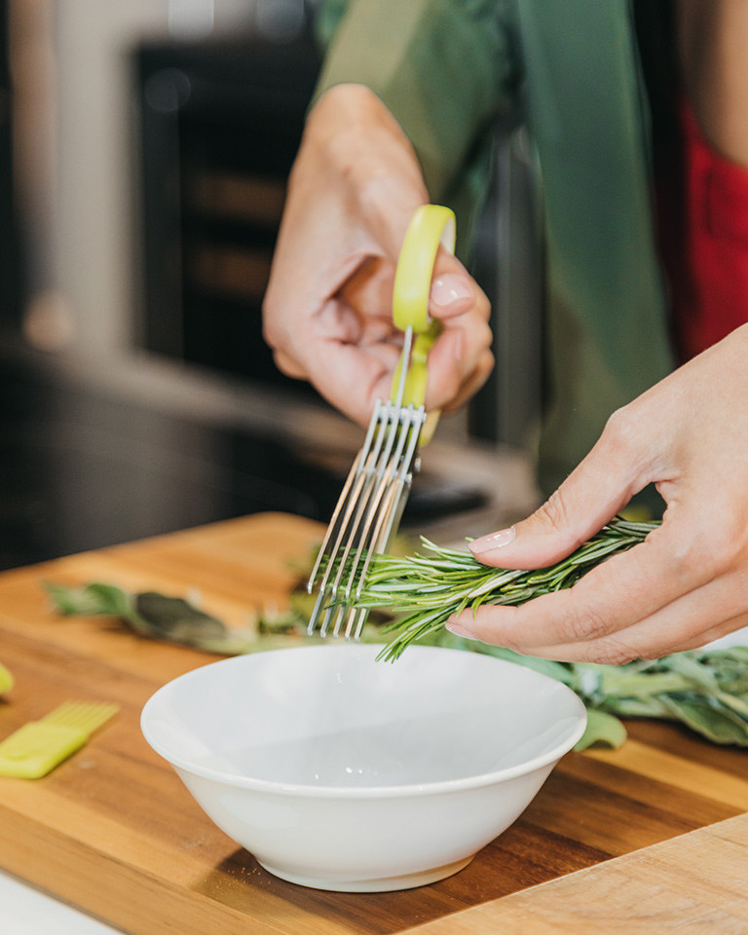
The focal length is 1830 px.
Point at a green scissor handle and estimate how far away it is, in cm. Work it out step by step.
Pixel: (418, 292)
Edge pixels: (406, 405), (430, 205)
Size in the image = sqrt((430 - 406)^2 + (405 - 205)^2) = 201 px
Real size: about 7.9 cm
Depth = focal length * real size / size in the image = 1830 * 7.9 / 201 = 71.9 cm
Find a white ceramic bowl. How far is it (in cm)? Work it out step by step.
Pixel: (363, 756)
Edge pixels: (157, 752), (570, 748)
Size in the image = sqrt((570 - 157)^2 + (752 - 748)^2) = 413 px
Real size: about 14.9 cm
Depth = focal length * real size / size in the image = 1830 * 14.9 / 413 = 66.0 cm
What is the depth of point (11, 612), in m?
0.914
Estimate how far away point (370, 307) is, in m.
0.884
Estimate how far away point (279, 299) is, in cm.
87.6
